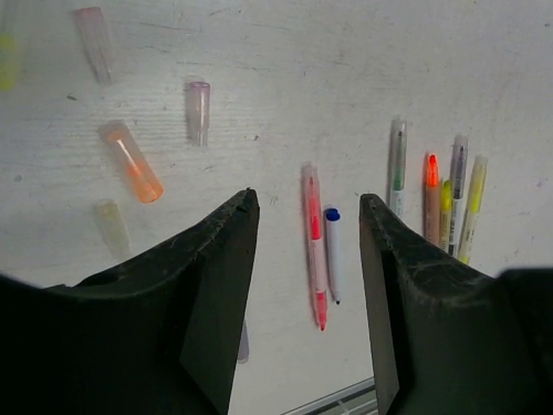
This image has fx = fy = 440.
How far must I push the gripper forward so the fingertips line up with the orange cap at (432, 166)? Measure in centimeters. Looks like 12.3 centimeters.
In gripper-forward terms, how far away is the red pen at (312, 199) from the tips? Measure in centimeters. 7.3 centimeters more.
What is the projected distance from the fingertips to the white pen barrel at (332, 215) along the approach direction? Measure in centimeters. Approximately 7.4 centimeters.
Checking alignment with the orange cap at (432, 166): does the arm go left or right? Hmm, right.
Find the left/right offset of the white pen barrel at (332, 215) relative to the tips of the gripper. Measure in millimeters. It's 12 millimeters to the right.
